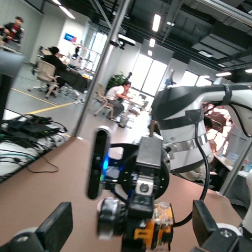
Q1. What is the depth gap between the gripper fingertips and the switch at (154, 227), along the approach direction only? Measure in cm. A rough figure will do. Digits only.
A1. 5

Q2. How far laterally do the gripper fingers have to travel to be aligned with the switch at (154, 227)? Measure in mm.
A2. right: 20

